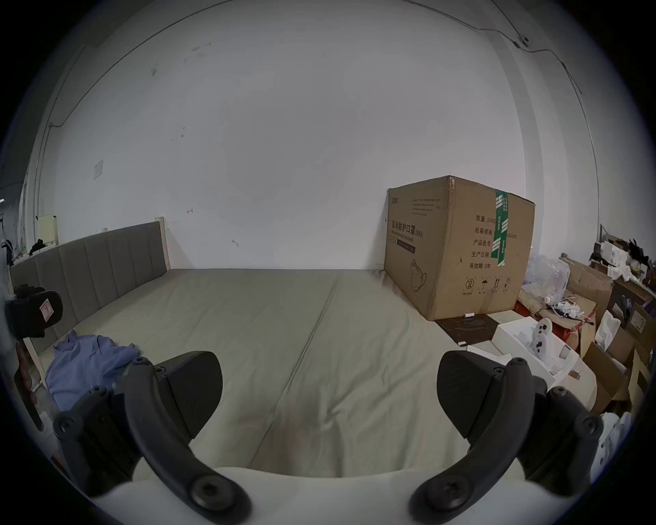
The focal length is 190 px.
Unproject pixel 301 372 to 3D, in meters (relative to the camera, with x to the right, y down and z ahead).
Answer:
(-0.062, 0.255, 0.403)

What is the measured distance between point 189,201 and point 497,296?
1.761m

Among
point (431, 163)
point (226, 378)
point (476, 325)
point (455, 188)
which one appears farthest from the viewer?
point (431, 163)

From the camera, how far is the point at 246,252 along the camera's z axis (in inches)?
44.76

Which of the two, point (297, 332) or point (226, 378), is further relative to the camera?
point (297, 332)

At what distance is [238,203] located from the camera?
3.458 ft

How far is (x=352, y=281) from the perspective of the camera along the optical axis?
0.975m

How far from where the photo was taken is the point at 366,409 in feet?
0.999

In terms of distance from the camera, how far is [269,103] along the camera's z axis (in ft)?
2.908

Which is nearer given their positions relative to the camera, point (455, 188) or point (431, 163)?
point (455, 188)

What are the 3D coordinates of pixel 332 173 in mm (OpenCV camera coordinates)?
(26, -510, 1038)

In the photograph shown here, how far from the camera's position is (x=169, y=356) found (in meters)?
0.374

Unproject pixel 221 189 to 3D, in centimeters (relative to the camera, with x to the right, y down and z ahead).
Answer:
(-64.9, -45.1, 102.2)

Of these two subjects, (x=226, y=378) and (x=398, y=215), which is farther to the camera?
(x=398, y=215)

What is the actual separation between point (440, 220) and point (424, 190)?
170 mm

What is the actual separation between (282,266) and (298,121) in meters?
0.886

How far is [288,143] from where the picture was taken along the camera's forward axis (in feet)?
3.194

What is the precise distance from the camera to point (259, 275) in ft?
3.387

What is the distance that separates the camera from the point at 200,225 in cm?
107.3

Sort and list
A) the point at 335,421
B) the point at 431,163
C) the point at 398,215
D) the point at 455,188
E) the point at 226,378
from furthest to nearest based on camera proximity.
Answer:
the point at 431,163 > the point at 398,215 > the point at 455,188 > the point at 226,378 > the point at 335,421

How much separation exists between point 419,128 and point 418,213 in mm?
735

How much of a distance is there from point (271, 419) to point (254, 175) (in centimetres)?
114.0

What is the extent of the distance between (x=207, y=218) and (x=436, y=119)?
1.641 m
